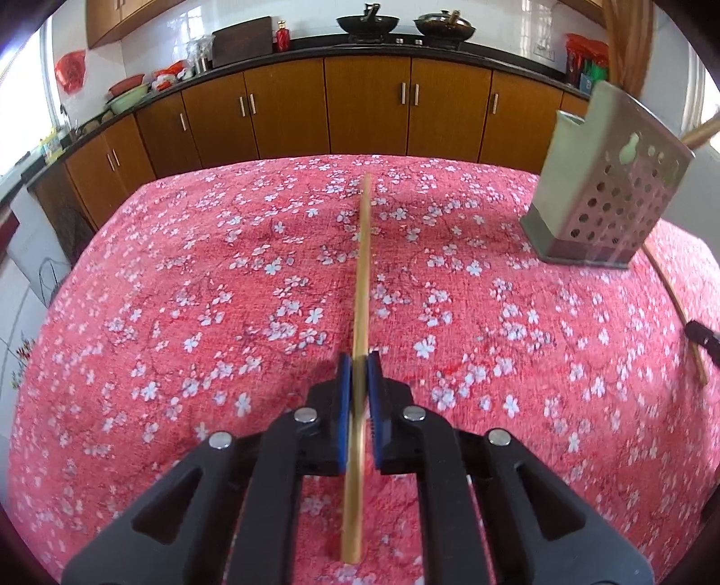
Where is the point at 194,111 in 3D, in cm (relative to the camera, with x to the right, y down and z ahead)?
(-84.4, -93.2, 100.0)

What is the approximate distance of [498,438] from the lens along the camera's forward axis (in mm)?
65

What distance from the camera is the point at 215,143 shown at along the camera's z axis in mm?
1164

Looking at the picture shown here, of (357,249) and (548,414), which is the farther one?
(357,249)

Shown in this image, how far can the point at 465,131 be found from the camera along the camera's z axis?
1.093m

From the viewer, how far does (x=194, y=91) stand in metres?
0.911

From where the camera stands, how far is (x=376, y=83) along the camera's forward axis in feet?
3.131

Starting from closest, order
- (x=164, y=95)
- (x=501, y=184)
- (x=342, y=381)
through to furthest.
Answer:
(x=342, y=381) → (x=501, y=184) → (x=164, y=95)

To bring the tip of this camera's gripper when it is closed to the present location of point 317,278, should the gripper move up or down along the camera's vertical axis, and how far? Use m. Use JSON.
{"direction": "up", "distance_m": 0.044}

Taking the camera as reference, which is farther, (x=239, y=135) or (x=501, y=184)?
(x=239, y=135)

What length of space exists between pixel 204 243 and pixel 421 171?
0.681 feet

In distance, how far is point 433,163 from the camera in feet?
0.865

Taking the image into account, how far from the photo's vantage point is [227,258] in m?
0.179

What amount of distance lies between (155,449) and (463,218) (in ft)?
0.836

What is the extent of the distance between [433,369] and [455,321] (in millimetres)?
31

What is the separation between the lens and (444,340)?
136 millimetres

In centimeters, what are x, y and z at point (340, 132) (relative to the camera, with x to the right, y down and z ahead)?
(-8.7, -76.6, 115.4)

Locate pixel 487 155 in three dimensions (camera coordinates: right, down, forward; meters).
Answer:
(0.657, -0.705, 1.175)

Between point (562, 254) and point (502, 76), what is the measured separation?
126.1 centimetres

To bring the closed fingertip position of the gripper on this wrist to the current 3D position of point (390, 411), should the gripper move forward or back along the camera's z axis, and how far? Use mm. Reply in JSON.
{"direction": "back", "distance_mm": 48}

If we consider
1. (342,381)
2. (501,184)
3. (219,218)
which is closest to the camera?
(342,381)

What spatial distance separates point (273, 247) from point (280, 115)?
1246 millimetres

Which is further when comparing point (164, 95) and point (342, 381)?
point (164, 95)

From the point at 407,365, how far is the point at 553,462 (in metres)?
0.093

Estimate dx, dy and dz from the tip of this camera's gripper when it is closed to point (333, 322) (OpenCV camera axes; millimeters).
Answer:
(-13, -20, 14)

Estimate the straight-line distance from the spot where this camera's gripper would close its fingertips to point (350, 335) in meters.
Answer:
0.017

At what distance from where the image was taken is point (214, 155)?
1.222 metres
